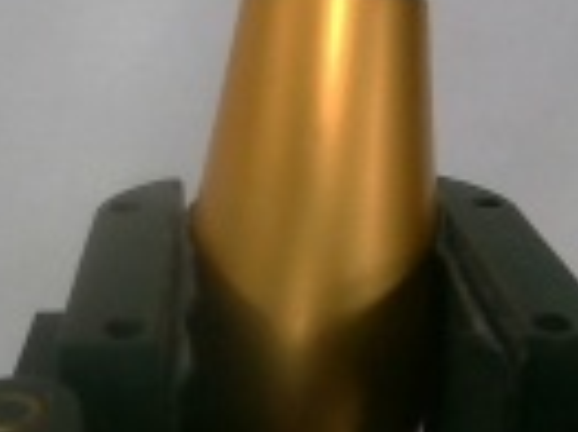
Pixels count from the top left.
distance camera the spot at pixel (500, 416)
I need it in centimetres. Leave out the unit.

6.7

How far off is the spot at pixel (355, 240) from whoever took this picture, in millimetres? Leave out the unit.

75

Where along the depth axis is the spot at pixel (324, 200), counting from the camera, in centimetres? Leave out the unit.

7.5

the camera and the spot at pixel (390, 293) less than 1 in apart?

Nope.

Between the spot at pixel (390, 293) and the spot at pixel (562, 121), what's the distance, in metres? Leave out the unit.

0.100

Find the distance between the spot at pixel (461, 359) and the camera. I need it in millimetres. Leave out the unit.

75

